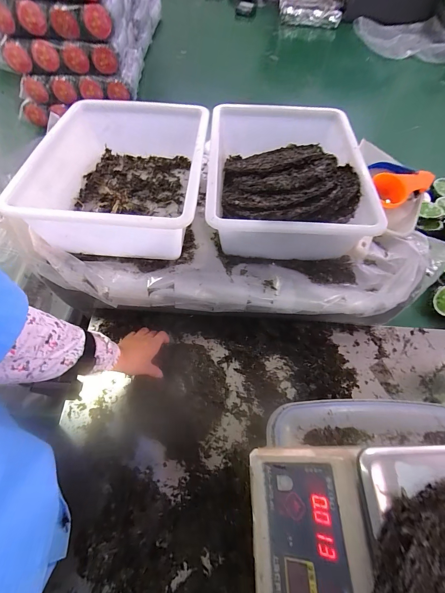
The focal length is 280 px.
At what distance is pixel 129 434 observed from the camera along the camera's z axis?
1.741 ft

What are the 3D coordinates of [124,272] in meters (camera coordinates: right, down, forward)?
(-0.170, -0.042, 0.482)

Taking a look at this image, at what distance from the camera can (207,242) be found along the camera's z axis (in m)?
0.523

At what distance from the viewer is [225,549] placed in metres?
0.450

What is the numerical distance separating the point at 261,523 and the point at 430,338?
1.900 ft

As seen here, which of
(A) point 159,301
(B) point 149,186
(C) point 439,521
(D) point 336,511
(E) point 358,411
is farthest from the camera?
(B) point 149,186

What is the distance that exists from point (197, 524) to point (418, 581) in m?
0.359

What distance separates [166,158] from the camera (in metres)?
0.660

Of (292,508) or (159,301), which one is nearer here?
(292,508)

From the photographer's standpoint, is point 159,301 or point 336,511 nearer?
point 336,511

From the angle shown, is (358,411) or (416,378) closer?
(358,411)

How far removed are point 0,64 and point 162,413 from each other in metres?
2.651

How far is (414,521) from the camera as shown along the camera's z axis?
233mm

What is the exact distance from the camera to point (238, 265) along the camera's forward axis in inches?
20.18

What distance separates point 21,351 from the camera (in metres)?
0.307

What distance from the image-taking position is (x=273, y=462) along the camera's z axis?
0.333 meters

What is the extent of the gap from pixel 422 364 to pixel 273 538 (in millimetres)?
520

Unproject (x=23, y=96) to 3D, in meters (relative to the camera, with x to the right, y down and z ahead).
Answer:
(-1.386, -1.393, 1.941)

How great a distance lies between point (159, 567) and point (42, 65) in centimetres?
257.5

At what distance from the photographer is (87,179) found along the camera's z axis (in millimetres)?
594

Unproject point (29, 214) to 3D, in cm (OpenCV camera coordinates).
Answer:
(-27.5, -11.7, 39.8)

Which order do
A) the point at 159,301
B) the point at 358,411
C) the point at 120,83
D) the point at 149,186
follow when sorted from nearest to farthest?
the point at 358,411 → the point at 159,301 → the point at 149,186 → the point at 120,83

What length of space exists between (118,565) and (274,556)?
0.297 metres
